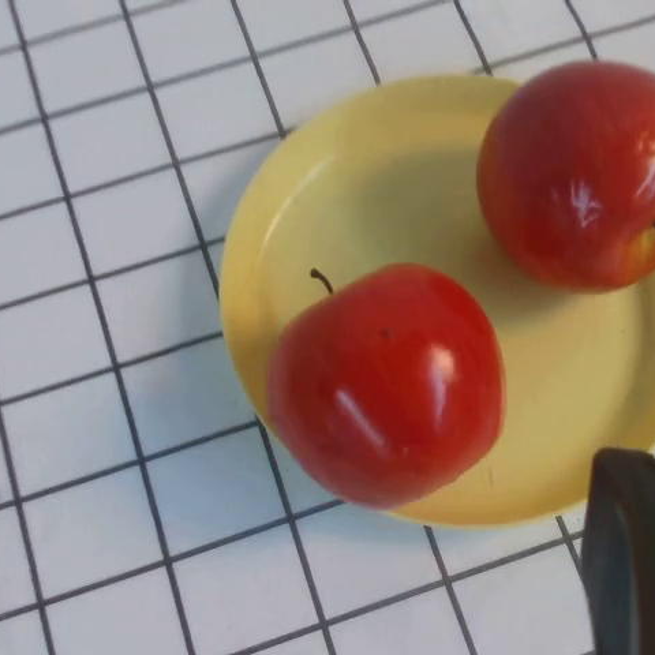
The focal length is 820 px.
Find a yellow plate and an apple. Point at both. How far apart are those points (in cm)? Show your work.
Yellow plate: at (369, 187), depth ~ 34.2 cm
Apple: at (598, 169), depth ~ 26.3 cm
Gap across the image ~ 7.2 cm
Depth gap = 34.2 - 26.3 = 7.9 cm
Distance = sqrt(gap across the image**2 + depth gap**2) = sqrt(7.2**2 + 7.9**2) = 10.7 cm
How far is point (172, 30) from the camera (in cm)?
36.9
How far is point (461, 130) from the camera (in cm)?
34.3
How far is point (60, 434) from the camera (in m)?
0.319
